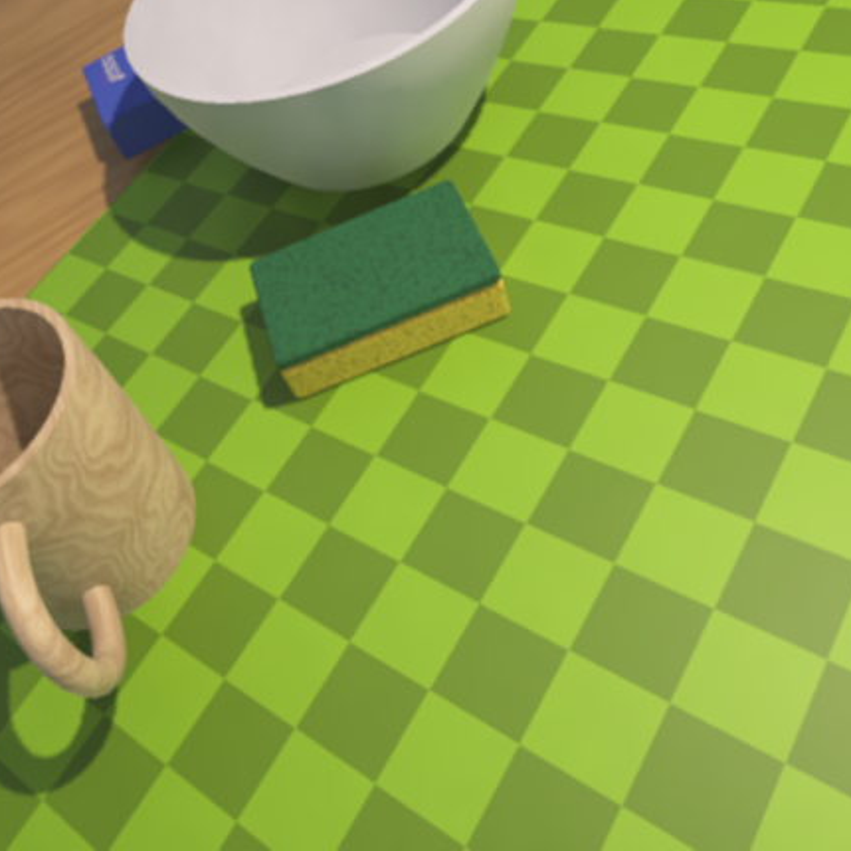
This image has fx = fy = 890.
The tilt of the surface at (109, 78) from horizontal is 0°.
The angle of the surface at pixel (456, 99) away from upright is 27°.
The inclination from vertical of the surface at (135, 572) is 3°.
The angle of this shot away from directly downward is 35°.
